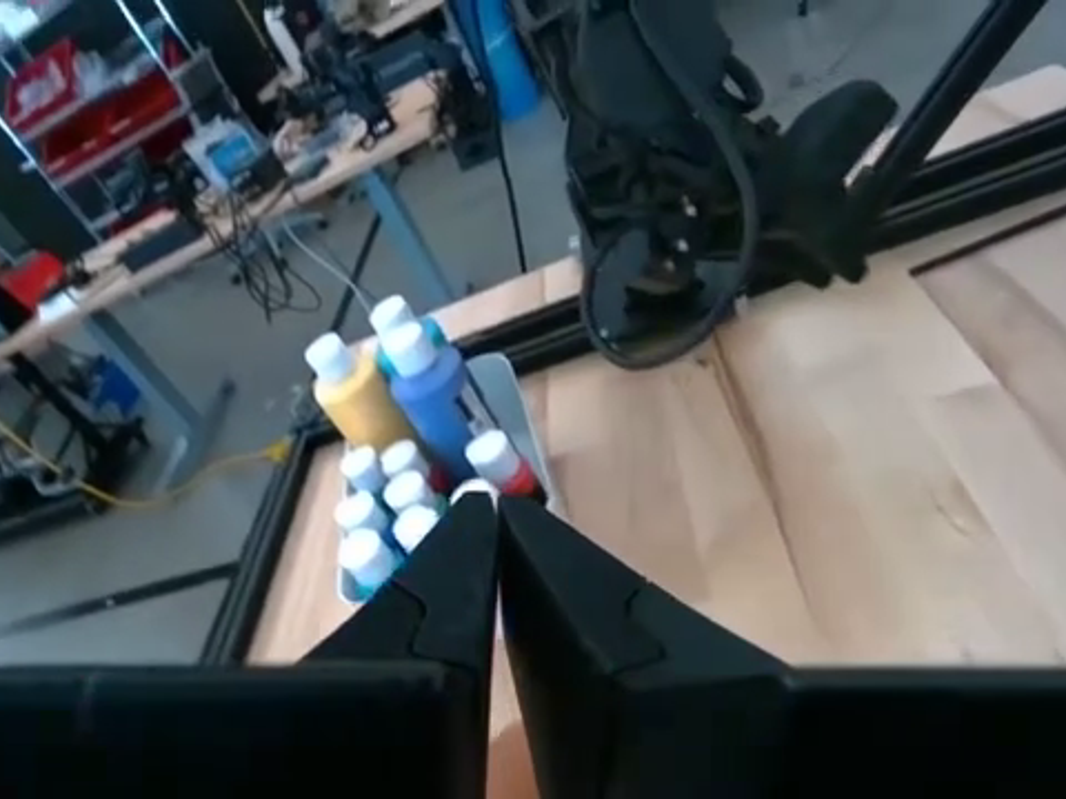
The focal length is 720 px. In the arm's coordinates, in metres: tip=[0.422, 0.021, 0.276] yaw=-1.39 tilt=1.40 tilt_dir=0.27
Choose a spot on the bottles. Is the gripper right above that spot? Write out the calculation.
Bottles: pixel (391, 422)
Spot straight below the gripper: below the image
Gap right in the image ≈ -0.118 m
Gap up in the image ≈ 0.321 m
Image right, in the arm's axes = (cos(yaw), sin(yaw)) = (cos(-1.39), sin(-1.39)) = (0.180, -0.984)
Image up, in the arm's axes = (-sin(yaw), cos(yaw)) = (0.984, 0.180)
Move = gap right · image right + gap up · image up = -0.118 · (0.180, -0.984) + 0.321 · (0.984, 0.180) = (0.295, 0.174) m
Target = tip + move = (0.422, 0.021) + (0.295, 0.174) = (0.717, 0.195) m
Length of the move = √(0.295² + 0.174²) = 0.342 m
Lined up (within 0.02 m)? 0.342 ≥ 0.02, so no
